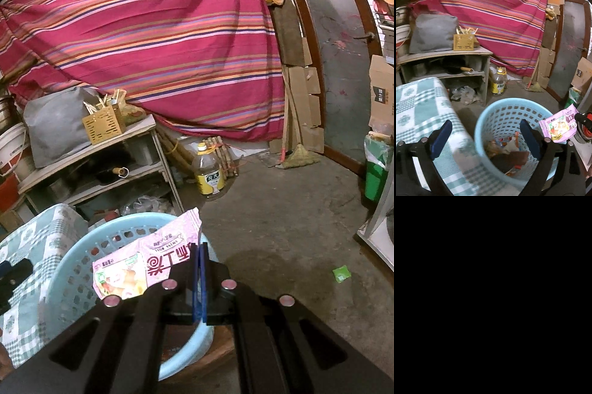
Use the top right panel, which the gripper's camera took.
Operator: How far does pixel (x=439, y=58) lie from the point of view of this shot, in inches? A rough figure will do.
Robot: About 26 inches
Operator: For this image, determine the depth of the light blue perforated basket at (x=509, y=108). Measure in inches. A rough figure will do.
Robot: About 12 inches
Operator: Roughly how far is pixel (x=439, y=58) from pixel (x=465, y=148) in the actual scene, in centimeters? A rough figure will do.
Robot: About 79 centimeters
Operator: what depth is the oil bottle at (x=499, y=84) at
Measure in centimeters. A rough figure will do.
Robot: About 104 centimeters
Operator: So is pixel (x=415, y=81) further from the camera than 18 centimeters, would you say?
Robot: Yes
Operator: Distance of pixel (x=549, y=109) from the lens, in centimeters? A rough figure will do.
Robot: About 110 centimeters
